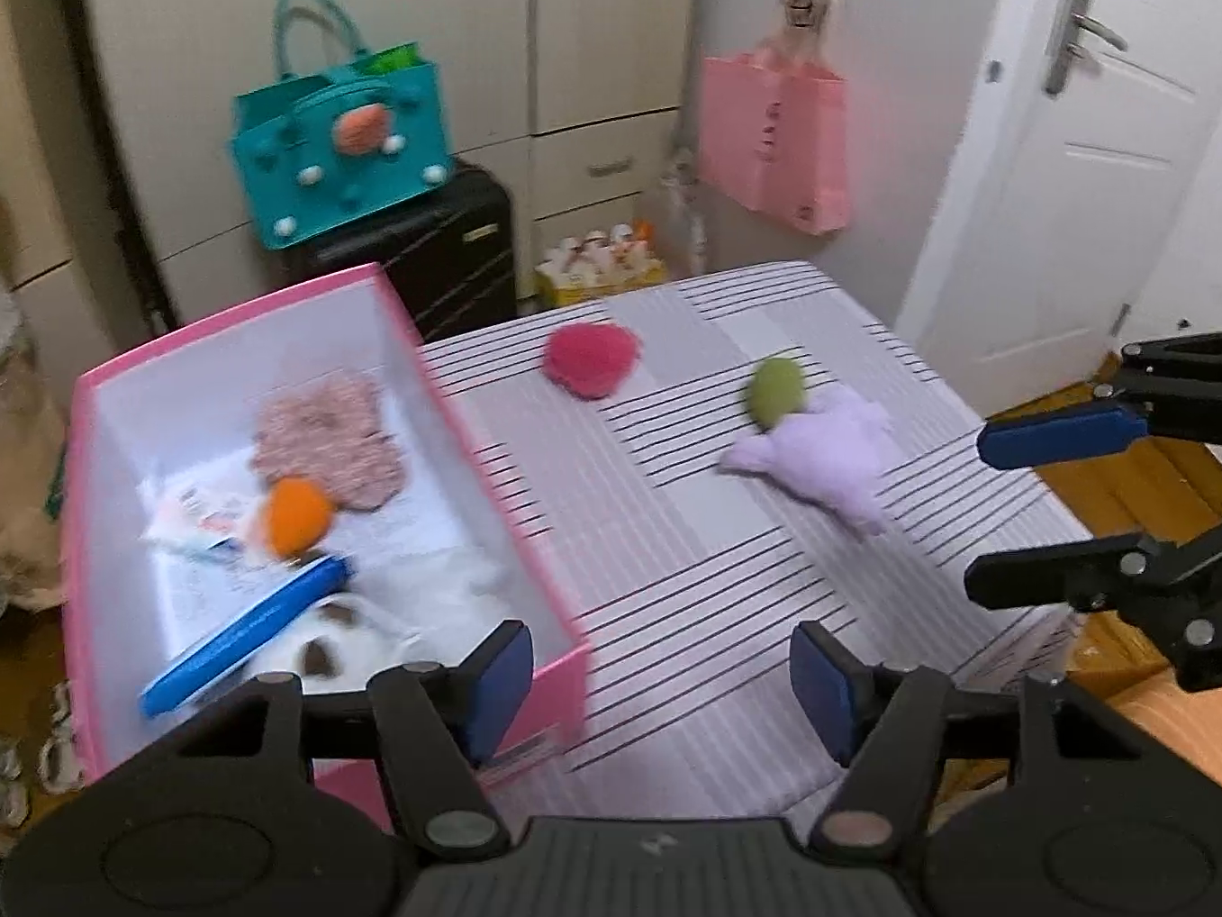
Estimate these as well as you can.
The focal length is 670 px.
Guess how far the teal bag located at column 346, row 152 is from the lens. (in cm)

Depth: 73.9 cm.

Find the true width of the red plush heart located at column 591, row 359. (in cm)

Roughly 6.1 cm.

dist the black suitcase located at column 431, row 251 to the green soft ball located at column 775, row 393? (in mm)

The distance is about 675 mm.

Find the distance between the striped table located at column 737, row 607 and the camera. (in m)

Close to 0.369 m.

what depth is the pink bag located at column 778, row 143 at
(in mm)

That's 994 mm.

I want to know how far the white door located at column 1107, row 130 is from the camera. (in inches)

Around 34.6 in.

